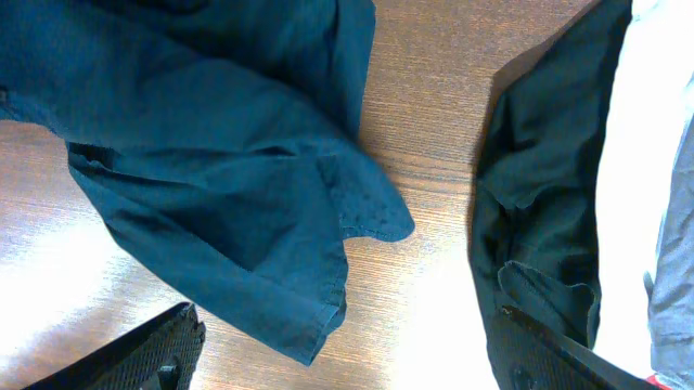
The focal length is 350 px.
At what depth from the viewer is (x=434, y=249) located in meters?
0.313

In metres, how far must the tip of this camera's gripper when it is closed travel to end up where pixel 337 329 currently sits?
0.262

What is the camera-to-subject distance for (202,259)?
28.7 cm

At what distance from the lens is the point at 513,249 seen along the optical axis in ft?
0.890

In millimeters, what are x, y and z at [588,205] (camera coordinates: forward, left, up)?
(265, -186, -9)

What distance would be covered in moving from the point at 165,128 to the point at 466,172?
0.240m

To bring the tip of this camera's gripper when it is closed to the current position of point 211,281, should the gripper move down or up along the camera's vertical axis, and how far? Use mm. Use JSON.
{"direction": "down", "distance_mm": 38}

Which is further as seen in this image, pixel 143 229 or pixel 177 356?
pixel 143 229

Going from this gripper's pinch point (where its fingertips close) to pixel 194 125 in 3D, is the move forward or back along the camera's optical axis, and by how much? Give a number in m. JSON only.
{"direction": "forward", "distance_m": 0.161}

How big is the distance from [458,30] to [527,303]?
0.233 m

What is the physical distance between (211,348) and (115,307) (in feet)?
0.369

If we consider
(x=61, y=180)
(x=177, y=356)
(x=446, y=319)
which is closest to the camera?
(x=177, y=356)

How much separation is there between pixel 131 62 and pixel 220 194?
0.115 metres

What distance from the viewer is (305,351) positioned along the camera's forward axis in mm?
296

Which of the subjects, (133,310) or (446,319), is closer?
(446,319)

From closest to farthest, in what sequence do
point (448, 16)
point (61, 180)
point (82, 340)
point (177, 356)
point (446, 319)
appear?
point (177, 356) < point (448, 16) < point (446, 319) < point (61, 180) < point (82, 340)

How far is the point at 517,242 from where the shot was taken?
0.272 meters

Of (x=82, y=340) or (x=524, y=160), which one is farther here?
(x=82, y=340)

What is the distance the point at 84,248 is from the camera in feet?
1.185

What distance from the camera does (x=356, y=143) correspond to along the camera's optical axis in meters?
0.302

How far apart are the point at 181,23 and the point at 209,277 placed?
8.40 inches

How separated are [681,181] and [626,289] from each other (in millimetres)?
87

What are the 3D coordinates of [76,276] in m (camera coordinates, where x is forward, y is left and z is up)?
(0.368, 0.283, -0.088)

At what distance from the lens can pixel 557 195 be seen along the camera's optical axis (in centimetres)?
27.2

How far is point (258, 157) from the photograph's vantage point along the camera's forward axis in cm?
27.2

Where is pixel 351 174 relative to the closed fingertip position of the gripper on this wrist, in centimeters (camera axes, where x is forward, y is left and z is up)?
(18.3, -0.6, 5.0)

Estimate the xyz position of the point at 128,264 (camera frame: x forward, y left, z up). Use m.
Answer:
(0.357, 0.220, -0.073)
